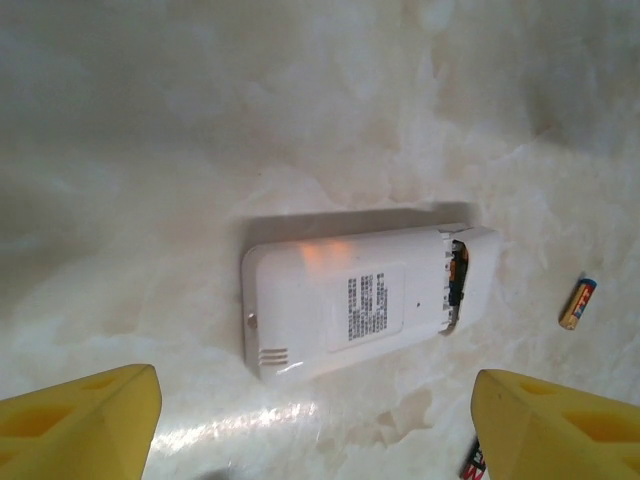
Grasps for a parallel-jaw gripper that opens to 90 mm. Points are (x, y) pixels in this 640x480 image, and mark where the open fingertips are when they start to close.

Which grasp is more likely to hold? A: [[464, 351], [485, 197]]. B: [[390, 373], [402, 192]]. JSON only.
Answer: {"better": "B", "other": "off_balance"}

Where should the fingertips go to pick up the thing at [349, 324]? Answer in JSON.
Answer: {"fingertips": [[385, 362], [389, 208]]}

